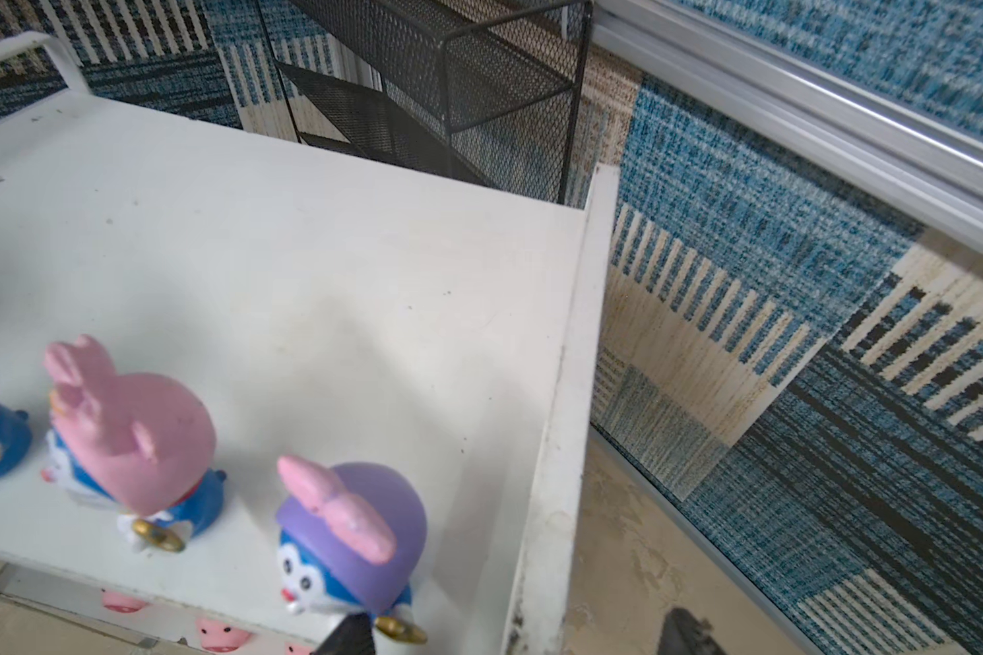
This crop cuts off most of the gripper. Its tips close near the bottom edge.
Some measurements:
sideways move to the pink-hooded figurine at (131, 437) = left: 2.8 inches
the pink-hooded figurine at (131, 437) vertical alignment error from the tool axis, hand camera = up: 1.6 inches
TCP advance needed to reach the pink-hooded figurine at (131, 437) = 0.4 inches
